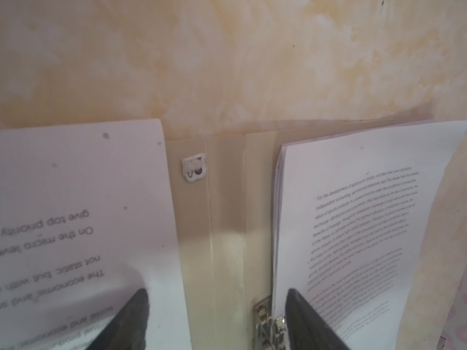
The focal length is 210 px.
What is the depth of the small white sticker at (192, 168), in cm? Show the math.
Real span ≈ 1.2 cm
Opposite edges: (182, 172), (205, 164)
Span in the image = √((205 - 182)² + (172 - 164)²) = 24 px
Depth = focal length · real span / span in the image = 210 · 1.2 / 24 = 10.5 cm
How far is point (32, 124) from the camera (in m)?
0.069
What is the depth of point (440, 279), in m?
0.340
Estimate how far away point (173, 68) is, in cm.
8.6
